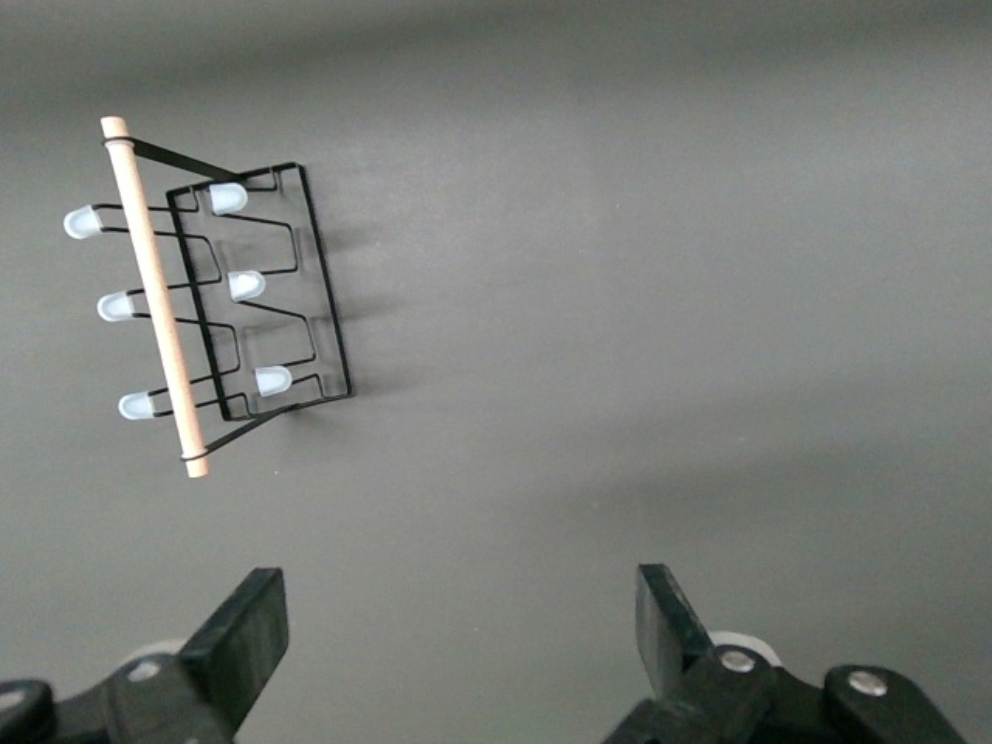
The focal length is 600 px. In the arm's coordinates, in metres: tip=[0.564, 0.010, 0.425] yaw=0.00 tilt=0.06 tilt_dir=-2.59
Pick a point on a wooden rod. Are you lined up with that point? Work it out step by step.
Wooden rod: at (121, 151)
Where the gripper would land: (511, 391)
Gap right in the picture ≈ -0.242 m
Gap up in the picture ≈ 0.187 m
Picture right, in the arm's axes = (cos(yaw), sin(yaw)) = (cos(0.00), sin(0.00)) = (1.000, 0.000)
Picture up, in the arm's axes = (-sin(yaw), cos(yaw)) = (0.000, 1.000)
Move = gap right × picture right + gap up × picture up = -0.242 × (1.000, 0.000) + 0.187 × (0.000, 1.000) = (-0.242, 0.187) m
New position = tip + move = (0.564, 0.010) + (-0.242, 0.187) = (0.322, 0.197) m
Length of the move = √((-0.242)² + 0.187²) = 0.306 m
Lined up (within 0.02 m)? 0.306 ≥ 0.02, so no
